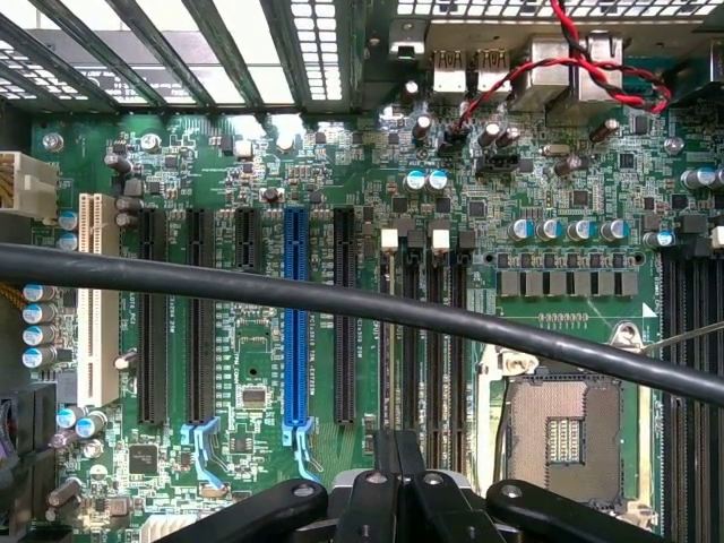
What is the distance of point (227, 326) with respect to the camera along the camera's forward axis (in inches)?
7.60

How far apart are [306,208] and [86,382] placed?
11.2 cm

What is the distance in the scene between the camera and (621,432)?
0.194 m

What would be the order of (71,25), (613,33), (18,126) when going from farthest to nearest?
1. (18,126)
2. (613,33)
3. (71,25)

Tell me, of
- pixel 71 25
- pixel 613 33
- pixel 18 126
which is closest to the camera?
pixel 71 25

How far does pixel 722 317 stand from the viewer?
0.191 m

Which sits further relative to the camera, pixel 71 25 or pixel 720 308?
pixel 720 308

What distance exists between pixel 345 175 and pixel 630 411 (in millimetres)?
163

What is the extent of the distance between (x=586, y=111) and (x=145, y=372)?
21.0 centimetres

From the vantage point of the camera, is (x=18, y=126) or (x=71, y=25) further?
(x=18, y=126)

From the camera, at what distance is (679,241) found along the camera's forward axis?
195 millimetres

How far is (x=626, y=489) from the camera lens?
0.634 feet

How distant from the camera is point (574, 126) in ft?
0.640

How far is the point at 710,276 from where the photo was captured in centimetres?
19.3

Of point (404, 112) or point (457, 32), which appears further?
point (404, 112)

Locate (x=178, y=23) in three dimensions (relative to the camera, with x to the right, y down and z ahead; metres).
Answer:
(-0.082, -0.114, 0.198)

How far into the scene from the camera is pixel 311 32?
0.430ft

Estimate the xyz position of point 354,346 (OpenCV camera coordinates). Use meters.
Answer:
(-0.003, 0.030, 0.192)

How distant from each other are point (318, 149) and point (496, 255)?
0.090 meters

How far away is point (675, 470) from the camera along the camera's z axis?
19.3 cm

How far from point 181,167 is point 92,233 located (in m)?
0.045

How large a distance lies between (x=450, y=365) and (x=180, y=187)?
0.141 meters

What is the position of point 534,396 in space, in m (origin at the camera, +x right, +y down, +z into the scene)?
(0.075, 0.052, 0.193)
